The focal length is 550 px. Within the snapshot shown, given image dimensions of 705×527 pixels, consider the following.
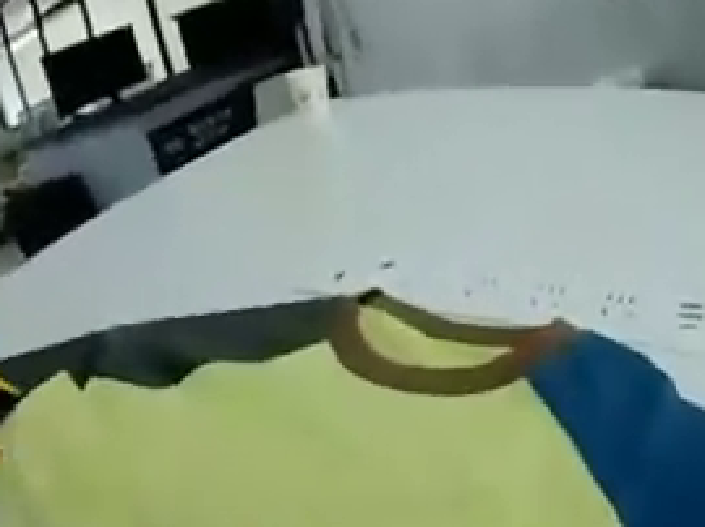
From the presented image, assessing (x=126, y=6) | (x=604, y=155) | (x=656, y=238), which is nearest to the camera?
(x=656, y=238)

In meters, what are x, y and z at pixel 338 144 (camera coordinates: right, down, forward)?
(-0.020, -0.161, 0.736)

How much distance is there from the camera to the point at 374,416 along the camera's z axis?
0.255 m

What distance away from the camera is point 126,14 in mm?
4169

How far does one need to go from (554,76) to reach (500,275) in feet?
7.559

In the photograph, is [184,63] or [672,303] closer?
[672,303]

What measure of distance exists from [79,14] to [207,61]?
6.566ft

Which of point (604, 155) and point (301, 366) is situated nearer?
point (301, 366)

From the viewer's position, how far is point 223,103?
234.5cm

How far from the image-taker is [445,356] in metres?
0.283

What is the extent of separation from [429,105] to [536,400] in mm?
680

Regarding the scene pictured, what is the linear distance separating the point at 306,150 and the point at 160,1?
405.6 cm

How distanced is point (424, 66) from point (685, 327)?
2473 mm

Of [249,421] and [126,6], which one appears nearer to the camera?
[249,421]

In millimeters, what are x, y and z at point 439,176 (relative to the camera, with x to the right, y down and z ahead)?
(86, -87, 540)

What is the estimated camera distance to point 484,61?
95.54 inches

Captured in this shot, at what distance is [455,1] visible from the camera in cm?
232.9

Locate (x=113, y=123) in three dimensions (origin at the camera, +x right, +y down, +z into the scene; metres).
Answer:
(-1.016, -0.610, 2.160)

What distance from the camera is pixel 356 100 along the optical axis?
1025mm

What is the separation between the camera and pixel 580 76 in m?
2.258

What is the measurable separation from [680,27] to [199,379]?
1716 mm

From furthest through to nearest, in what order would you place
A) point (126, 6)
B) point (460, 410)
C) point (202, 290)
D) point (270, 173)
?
1. point (126, 6)
2. point (270, 173)
3. point (202, 290)
4. point (460, 410)

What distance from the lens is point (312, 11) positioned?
234.5cm
